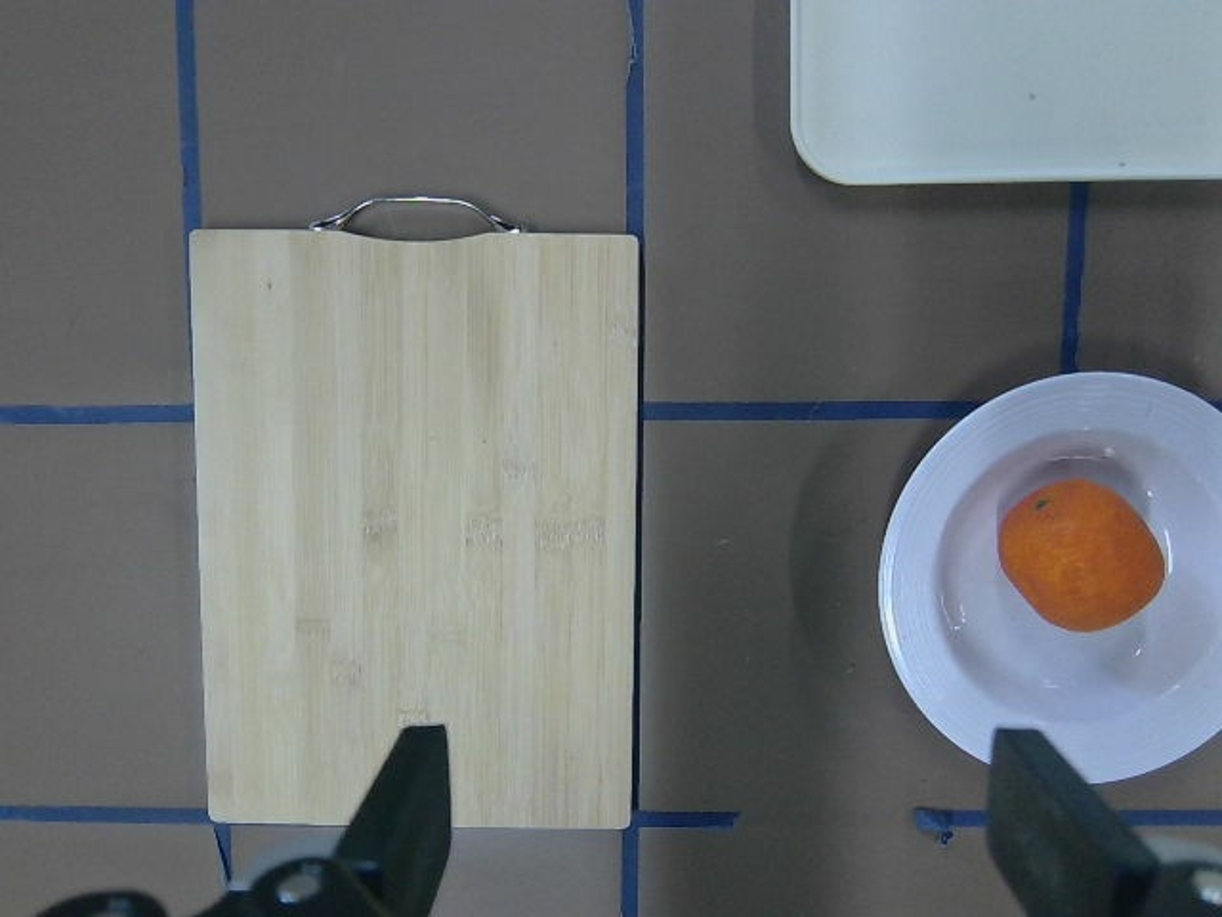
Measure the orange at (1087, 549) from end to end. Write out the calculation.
Actual span: about 6.8 cm
Endpoints: (1026, 597), (1136, 512)
Apparent span = sqrt((1136 - 1026)^2 + (597 - 512)^2) = 139 px
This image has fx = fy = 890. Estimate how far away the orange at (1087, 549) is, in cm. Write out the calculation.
Depth = focal length * actual span / apparent span = 890 * 6.8 / 139 = 43.5 cm
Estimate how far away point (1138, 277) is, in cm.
48.6
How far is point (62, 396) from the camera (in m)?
0.497
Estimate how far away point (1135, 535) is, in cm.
43.5
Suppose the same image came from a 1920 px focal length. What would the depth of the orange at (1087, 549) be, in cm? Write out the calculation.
Depth = focal length * actual span / apparent span = 1920 * 6.8 / 139 = 93.9 cm
